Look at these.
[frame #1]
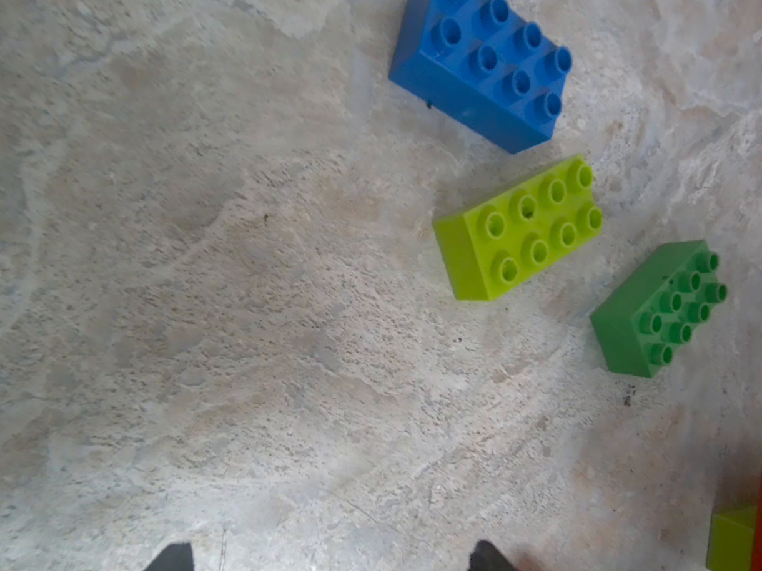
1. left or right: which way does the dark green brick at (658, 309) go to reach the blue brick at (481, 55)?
Left
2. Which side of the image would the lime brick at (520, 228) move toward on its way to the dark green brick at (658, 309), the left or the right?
Right
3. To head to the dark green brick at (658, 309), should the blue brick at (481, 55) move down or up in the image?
Down
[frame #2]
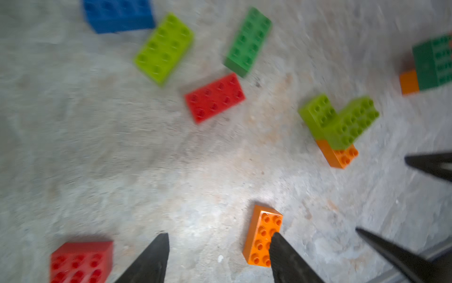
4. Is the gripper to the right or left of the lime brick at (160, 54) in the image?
Right
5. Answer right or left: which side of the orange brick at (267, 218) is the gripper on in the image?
Left
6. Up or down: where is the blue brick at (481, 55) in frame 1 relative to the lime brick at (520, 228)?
Up
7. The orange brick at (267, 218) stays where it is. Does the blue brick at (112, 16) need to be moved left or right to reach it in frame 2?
Right
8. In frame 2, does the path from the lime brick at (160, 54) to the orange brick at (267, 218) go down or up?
Down
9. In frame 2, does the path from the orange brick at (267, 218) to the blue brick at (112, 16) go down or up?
Up
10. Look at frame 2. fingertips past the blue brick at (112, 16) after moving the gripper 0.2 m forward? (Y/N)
Y
